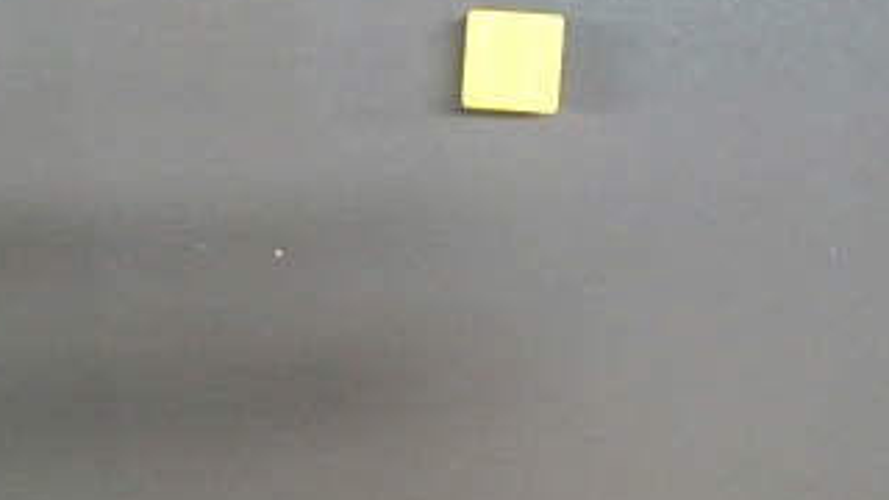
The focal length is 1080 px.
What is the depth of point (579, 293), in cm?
61.3
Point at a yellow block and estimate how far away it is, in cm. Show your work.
Position in the image: (509, 51)
Endpoints: (509, 112), (516, 12)
Apparent span = sqrt((516 - 509)^2 + (112 - 12)^2) = 100 px
Physical span ≈ 5.2 cm
Distance = focal length * physical span / apparent span = 1080 * 5.2 / 100 = 56.2 cm
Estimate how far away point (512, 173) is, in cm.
60.3
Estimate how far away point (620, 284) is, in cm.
61.1
